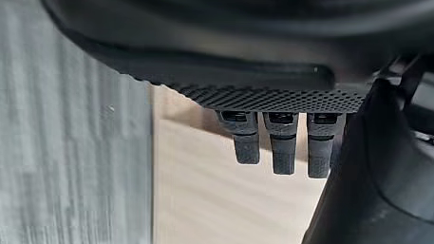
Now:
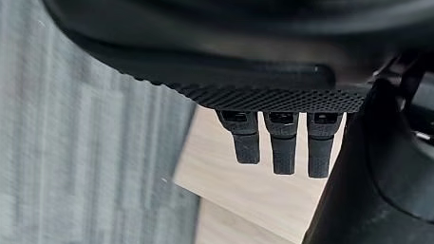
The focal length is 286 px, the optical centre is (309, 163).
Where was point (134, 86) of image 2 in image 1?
hidden
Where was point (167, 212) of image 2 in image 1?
[120, 142]
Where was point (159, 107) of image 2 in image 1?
hidden
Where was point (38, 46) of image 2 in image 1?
out of view
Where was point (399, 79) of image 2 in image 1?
on the gripper
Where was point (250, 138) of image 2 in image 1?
on the gripper
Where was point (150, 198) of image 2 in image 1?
[100, 129]
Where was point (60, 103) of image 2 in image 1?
out of view
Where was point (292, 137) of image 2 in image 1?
on the gripper
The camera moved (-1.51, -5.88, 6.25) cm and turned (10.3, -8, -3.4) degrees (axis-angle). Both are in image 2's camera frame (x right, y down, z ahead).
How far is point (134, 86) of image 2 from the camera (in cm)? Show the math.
Same point in image 1: hidden, so can't triangulate
Depth by eye ≈ 55.6 cm
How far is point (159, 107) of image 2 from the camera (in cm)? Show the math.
Same point in image 1: hidden, so can't triangulate
Depth by eye ≈ 60.2 cm
